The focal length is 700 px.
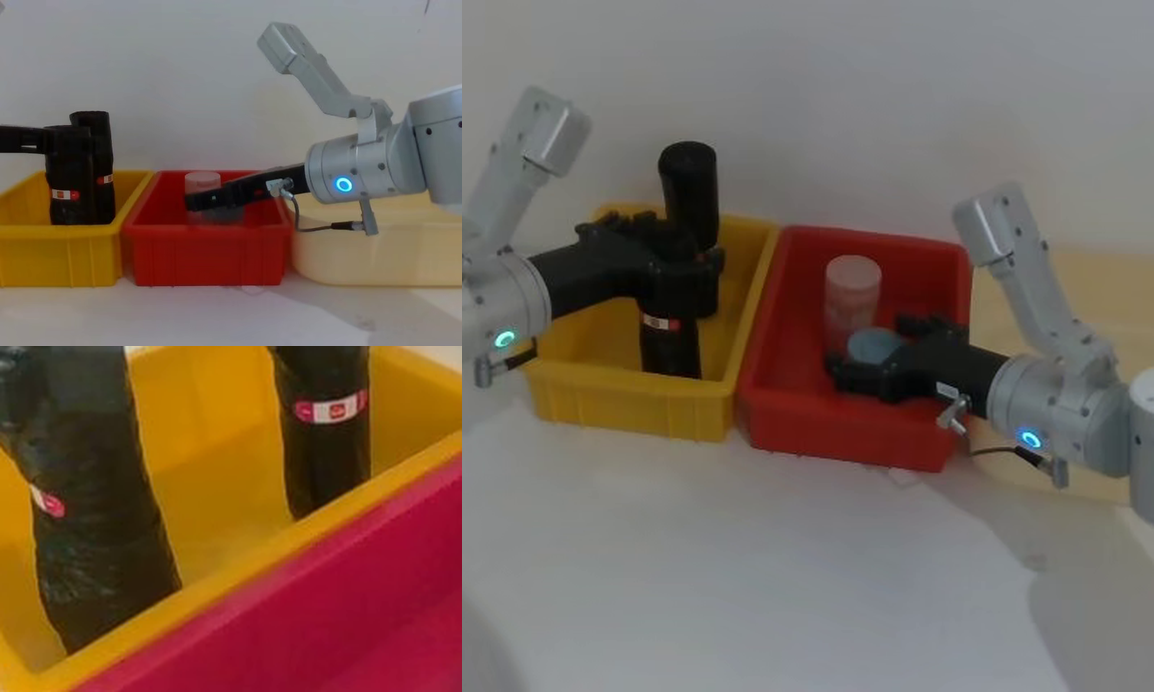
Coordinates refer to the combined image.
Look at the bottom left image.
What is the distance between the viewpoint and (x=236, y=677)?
0.25 metres

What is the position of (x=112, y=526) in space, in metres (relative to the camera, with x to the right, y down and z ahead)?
(-0.041, 0.004, 0.262)

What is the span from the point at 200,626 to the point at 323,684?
75 millimetres

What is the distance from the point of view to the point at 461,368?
0.34 m

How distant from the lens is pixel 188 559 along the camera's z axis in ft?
1.19

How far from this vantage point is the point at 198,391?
1.338 feet

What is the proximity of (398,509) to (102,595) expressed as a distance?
0.383 feet

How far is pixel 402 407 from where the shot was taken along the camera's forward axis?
13.99 inches

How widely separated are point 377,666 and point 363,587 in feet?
0.14

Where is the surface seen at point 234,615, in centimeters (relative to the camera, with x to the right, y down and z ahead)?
(0.1, 3.2, 23.3)

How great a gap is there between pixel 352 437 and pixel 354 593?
0.282 ft

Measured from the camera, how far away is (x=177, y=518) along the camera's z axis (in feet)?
1.26

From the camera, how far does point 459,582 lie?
310 millimetres

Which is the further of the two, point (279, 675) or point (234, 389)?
point (234, 389)

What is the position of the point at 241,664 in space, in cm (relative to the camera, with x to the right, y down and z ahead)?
(0.4, 5.1, 24.4)

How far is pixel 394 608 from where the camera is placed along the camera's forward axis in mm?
288

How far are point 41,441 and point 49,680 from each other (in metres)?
0.07

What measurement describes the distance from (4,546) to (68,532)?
128mm

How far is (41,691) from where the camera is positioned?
0.716ft
